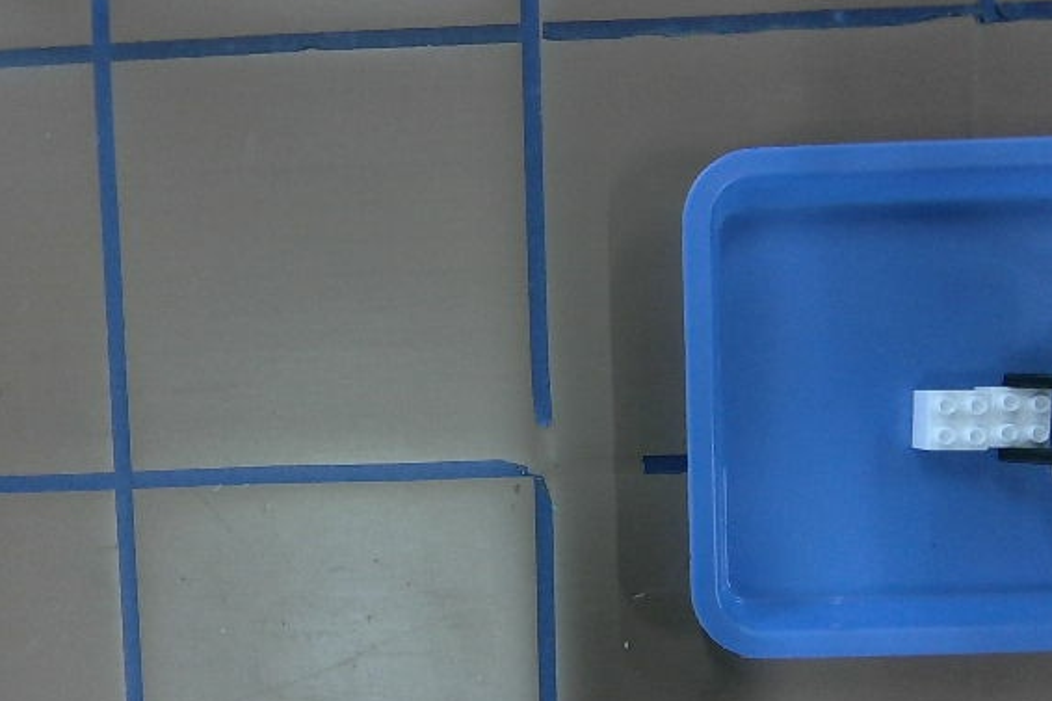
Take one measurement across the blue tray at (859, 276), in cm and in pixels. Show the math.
Real size ≈ 26.3 cm
Edge pixels: (889, 144), (899, 653)
Size in pixels = √((899 - 889)² + (653 - 144)²) = 509 px
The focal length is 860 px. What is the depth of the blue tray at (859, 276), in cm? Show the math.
Distance = focal length · real size / size in pixels = 860 · 26.3 / 509 = 44.4 cm
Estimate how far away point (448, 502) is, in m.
0.488
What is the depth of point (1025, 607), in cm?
46.9
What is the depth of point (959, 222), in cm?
46.9
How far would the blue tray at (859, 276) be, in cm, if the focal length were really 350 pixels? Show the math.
Distance = focal length · real size / size in pixels = 350 · 26.3 / 509 = 18.1 cm
